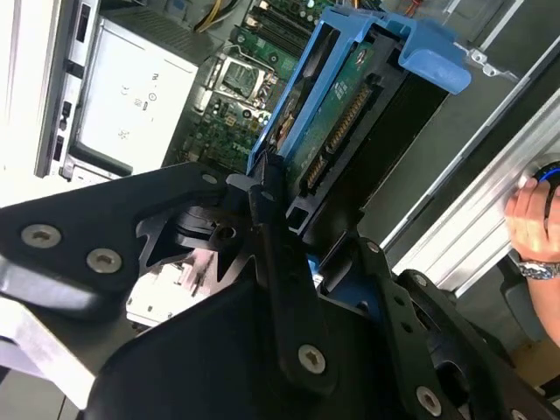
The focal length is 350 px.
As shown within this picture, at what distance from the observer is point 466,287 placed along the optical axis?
62.2 cm

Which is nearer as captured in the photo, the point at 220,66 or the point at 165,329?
the point at 165,329

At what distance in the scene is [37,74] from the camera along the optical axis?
43.6cm

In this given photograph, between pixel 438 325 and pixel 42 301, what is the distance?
0.10 metres

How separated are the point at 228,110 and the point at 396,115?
13.98 inches

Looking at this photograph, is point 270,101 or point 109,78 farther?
point 270,101

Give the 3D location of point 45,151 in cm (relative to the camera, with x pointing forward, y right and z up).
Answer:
(30.4, -20.6, 5.0)

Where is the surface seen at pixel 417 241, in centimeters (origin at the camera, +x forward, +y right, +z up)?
(34.7, 14.0, -3.3)

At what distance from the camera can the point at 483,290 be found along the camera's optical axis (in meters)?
1.78

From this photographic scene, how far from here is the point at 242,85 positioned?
1.372ft

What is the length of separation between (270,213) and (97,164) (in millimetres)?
276

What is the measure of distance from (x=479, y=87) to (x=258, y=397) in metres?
0.38

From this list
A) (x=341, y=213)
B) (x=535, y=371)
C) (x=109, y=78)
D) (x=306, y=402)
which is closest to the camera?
(x=306, y=402)

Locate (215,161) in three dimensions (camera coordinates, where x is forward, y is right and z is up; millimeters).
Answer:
(475, -85, 64)

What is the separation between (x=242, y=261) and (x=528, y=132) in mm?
525

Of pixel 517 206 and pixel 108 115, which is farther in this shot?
pixel 517 206

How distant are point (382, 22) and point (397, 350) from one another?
10.0 cm

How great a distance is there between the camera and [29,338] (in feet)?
0.21

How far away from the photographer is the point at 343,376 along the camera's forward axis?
0.232 feet

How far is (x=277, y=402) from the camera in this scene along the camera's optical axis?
61mm

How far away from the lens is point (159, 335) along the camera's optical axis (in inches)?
2.48

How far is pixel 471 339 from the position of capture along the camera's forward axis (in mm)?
97

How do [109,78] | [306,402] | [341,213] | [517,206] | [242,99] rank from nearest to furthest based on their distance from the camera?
[306,402] → [341,213] → [109,78] → [242,99] → [517,206]
